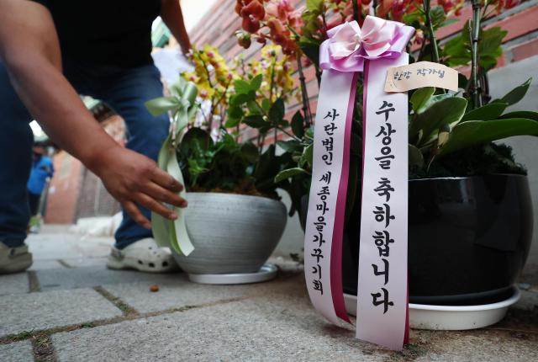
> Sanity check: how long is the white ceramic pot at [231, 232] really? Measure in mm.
Around 288 mm long.
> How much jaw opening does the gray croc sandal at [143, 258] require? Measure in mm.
Roughly 96 mm.
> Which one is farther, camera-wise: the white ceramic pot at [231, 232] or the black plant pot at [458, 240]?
The white ceramic pot sits farther back.
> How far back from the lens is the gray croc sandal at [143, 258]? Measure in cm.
127.7 cm or so.
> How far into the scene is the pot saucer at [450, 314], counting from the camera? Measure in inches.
About 27.6 in from the camera.
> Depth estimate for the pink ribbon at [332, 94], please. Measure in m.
Depth: 0.722 m.
